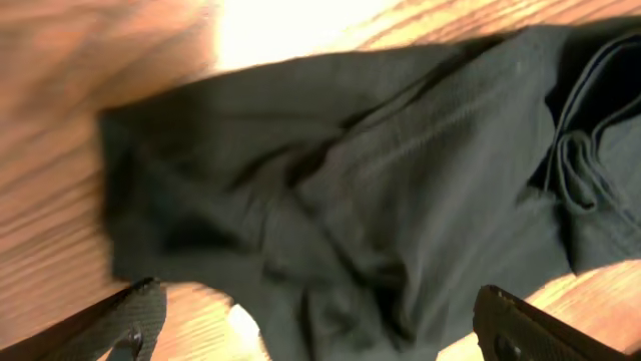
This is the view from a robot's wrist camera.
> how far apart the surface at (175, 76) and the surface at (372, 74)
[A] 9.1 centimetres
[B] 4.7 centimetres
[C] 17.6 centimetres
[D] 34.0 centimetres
A
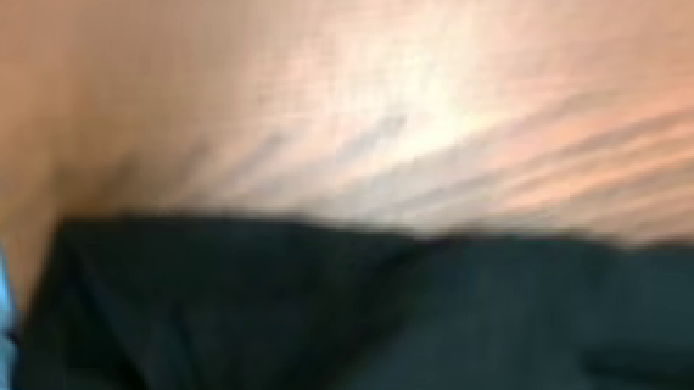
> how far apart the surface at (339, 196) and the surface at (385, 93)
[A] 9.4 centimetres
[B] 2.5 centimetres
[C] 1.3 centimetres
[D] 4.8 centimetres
D
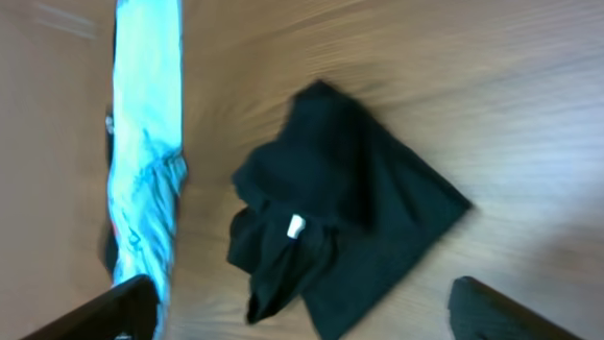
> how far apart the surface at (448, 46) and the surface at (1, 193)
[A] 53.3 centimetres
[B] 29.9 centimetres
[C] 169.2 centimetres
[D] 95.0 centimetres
D
